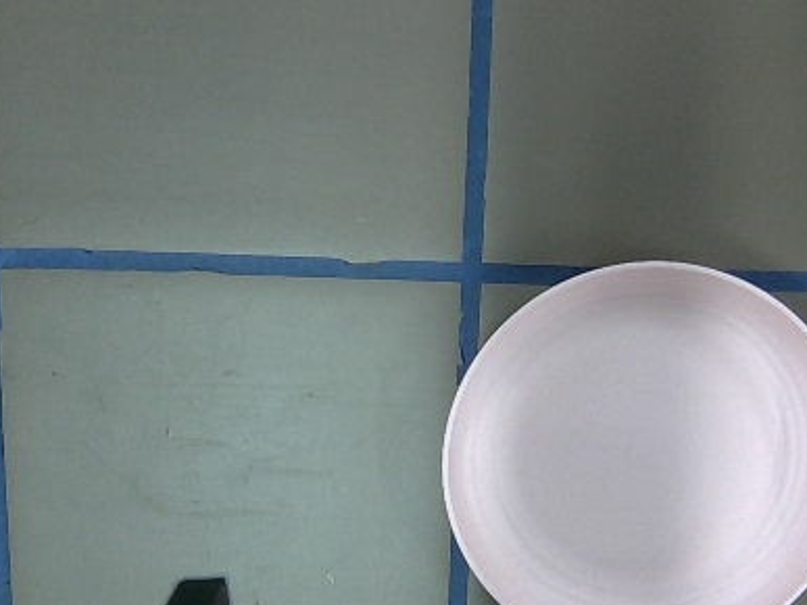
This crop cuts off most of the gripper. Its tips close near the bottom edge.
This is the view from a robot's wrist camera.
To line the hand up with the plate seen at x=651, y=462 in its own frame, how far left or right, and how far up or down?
Right by 3.2 inches; down by 3.1 inches
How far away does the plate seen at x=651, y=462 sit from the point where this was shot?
19.3 inches
